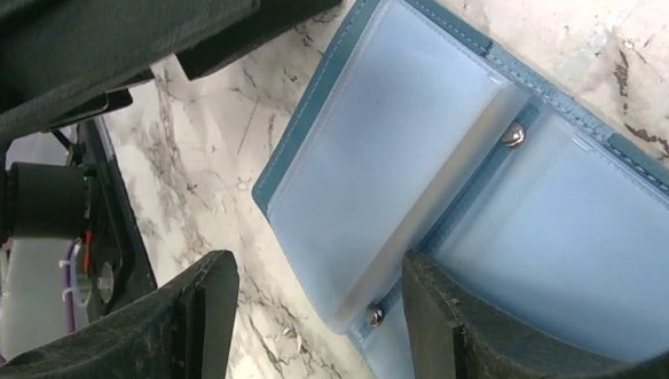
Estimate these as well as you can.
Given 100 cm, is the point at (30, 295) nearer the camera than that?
Yes.
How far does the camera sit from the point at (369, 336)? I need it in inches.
Approximately 6.4 in.
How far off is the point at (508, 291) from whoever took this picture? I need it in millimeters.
123 mm, roughly.
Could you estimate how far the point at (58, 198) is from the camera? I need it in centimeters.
About 38.8 cm from the camera.
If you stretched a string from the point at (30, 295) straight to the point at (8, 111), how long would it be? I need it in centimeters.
Roughly 65.6 cm.
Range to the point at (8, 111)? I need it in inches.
About 4.6 in from the camera.
